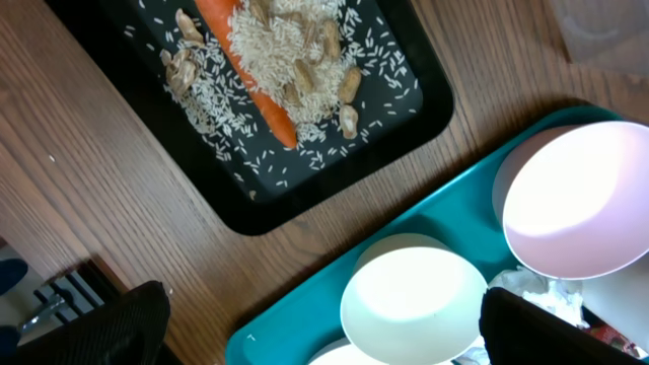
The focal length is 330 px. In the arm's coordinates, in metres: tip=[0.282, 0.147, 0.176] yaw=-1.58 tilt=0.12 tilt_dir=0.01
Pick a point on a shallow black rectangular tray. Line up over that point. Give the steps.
Shallow black rectangular tray: at (95, 18)
Spot straight below the gripper: (325, 150)
Offset right in the picture ≈ -0.162 m
Offset up in the picture ≈ 0.096 m
Picture right, in the arm's axes = (cos(yaw), sin(yaw)) = (cos(-1.58), sin(-1.58)) = (-0.009, -1.000)
Picture up, in the arm's axes = (-sin(yaw), cos(yaw)) = (1.000, -0.009)
Move = offset right × picture right + offset up × picture up = -0.162 × (-0.009, -1.000) + 0.096 × (1.000, -0.009) = (0.097, 0.161) m
Goal = tip + move = (0.282, 0.147) + (0.097, 0.161) = (0.379, 0.308) m
Distance to move = √(0.097² + 0.161²) = 0.188 m
Lined up already (within 0.02 m)? 0.188 ≥ 0.02, so no
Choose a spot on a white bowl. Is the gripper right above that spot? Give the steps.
White bowl: at (411, 304)
Spot straight below the gripper: (325, 150)
Offset right in the picture ≈ 0.081 m
Offset up in the picture ≈ -0.145 m
Picture right, in the arm's axes = (cos(yaw), sin(yaw)) = (cos(-1.58), sin(-1.58)) = (-0.009, -1.000)
Picture up, in the arm's axes = (-sin(yaw), cos(yaw)) = (1.000, -0.009)
Move = offset right × picture right + offset up × picture up = 0.081 × (-0.009, -1.000) + (-0.145) × (1.000, -0.009) = (-0.146, -0.080) m
Goal = tip + move = (0.282, 0.147) + (-0.146, -0.080) = (0.136, 0.067) m
Distance to move = √((-0.146)² + (-0.080)²) = 0.166 m
Lined up (within 0.02 m)? 0.166 ≥ 0.02, so no
